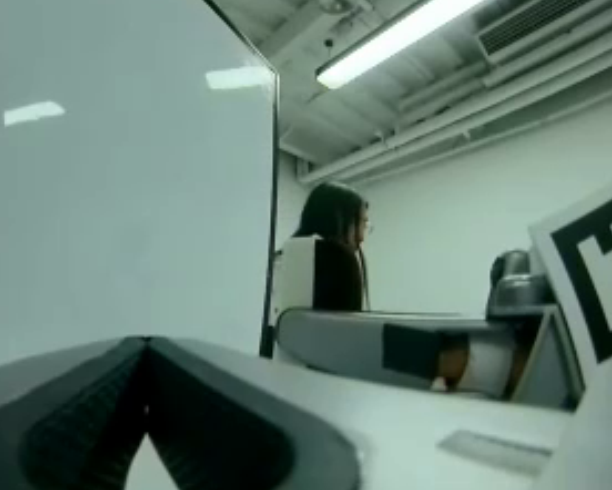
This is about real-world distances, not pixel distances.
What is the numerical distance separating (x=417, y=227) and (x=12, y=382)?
2847 millimetres

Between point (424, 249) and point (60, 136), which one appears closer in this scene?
point (60, 136)

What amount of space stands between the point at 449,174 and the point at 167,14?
2.60m

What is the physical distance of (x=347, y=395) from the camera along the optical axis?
7.6 cm

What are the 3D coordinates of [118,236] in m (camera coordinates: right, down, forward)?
(-0.190, -0.004, 0.312)

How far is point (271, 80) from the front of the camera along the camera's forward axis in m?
0.68

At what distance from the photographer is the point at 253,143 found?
23.13 inches

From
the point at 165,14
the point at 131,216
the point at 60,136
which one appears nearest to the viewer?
the point at 60,136

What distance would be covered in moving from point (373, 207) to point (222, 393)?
9.892 ft

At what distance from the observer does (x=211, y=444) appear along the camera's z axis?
0.08 metres

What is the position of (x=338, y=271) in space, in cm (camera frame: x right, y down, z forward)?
(1.8, 1.5, 20.2)

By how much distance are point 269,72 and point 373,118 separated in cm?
223.7

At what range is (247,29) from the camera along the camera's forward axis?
5.841 feet

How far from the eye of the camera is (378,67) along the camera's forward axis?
84.91 inches

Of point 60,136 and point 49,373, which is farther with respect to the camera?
point 60,136

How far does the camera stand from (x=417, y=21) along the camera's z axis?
1.51 m

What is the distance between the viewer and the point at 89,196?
276 millimetres

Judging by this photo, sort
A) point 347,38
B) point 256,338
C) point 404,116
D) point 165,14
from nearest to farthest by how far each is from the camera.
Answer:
point 165,14
point 256,338
point 347,38
point 404,116

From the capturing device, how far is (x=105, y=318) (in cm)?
29.9

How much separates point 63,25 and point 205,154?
10.28 inches

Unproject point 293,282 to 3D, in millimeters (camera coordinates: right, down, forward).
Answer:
(-6, 20, 189)

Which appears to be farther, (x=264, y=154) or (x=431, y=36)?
(x=431, y=36)
